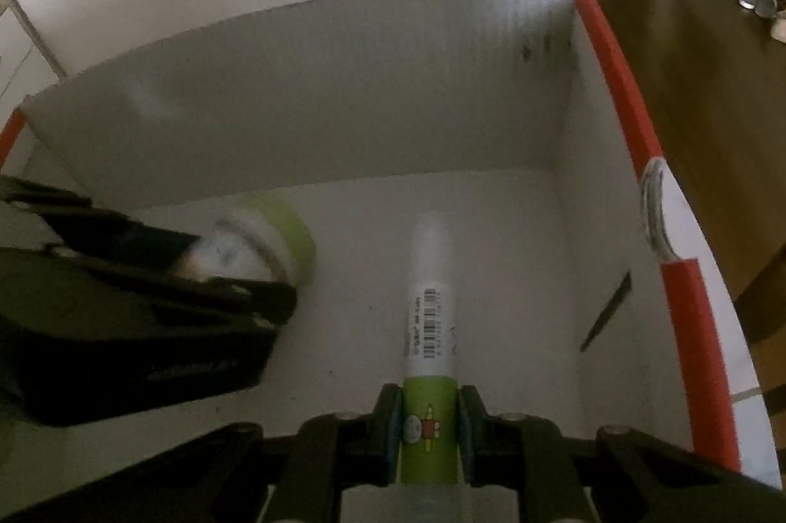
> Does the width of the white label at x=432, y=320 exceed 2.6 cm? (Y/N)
N
